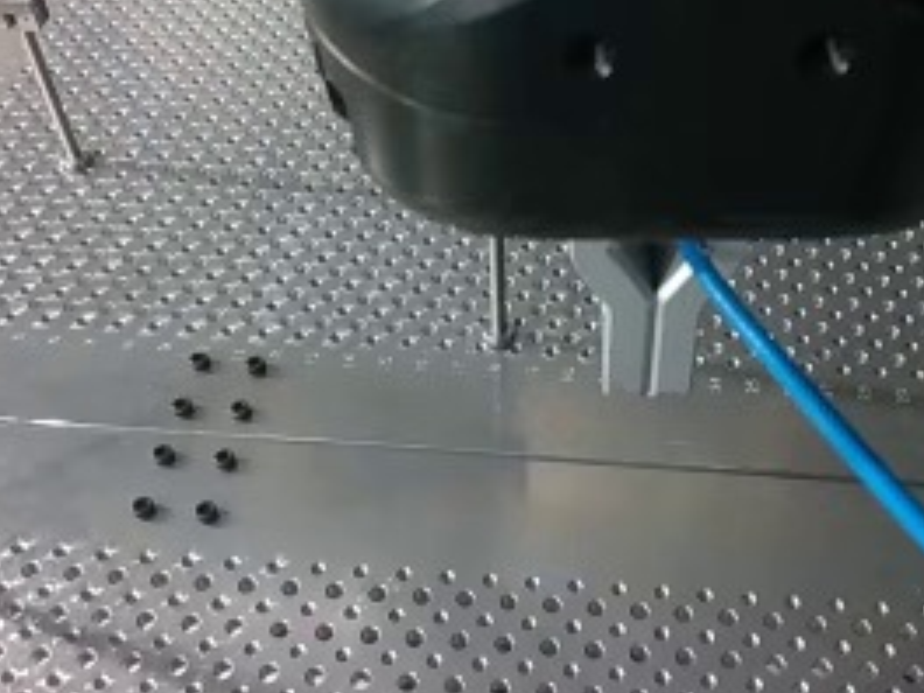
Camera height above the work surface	0.454 m
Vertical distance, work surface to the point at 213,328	0.000 m
